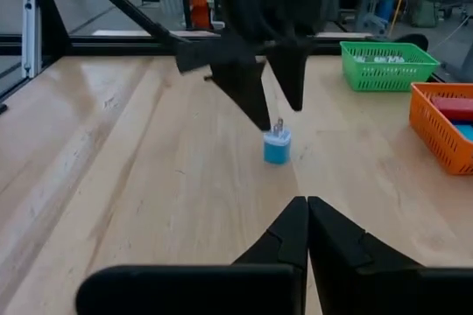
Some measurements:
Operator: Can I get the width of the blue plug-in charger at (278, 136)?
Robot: It measures about 3.1 cm.
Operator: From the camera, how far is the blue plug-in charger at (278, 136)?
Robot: The camera is 33.4 cm from the blue plug-in charger at (278, 136).
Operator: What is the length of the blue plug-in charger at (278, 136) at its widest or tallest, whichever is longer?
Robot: I make the blue plug-in charger at (278, 136) about 4.8 cm.
